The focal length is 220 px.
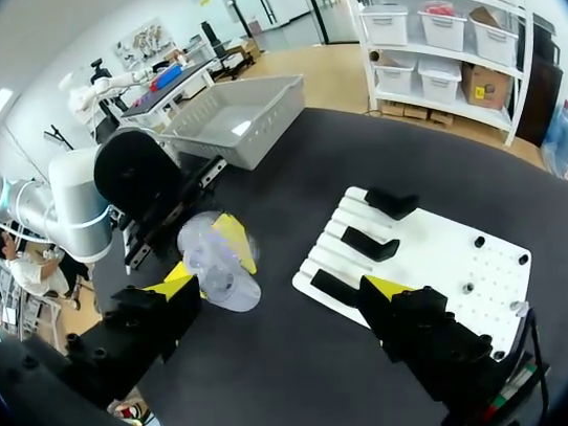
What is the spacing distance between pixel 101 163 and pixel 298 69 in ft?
9.64

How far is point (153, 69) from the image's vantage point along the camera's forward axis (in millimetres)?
1315

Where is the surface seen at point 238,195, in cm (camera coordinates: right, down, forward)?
(-8.0, -3.1, 38.5)

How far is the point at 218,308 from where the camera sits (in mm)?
280

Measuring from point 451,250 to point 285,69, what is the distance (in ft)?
10.06

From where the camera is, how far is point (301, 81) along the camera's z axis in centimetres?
41.6

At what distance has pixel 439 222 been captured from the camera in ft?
0.74

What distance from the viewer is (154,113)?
126.0cm

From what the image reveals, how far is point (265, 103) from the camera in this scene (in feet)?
1.73

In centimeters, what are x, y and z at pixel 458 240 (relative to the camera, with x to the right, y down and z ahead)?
(20.9, 3.6, 20.5)

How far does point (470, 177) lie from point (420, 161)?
86mm

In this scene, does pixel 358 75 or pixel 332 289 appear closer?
pixel 332 289

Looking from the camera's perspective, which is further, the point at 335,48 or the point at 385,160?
the point at 335,48

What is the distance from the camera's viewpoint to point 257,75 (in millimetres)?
2760

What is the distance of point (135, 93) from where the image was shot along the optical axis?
2.81 m

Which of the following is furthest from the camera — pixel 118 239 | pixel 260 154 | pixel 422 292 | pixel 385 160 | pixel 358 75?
pixel 358 75

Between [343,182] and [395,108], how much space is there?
4.956ft
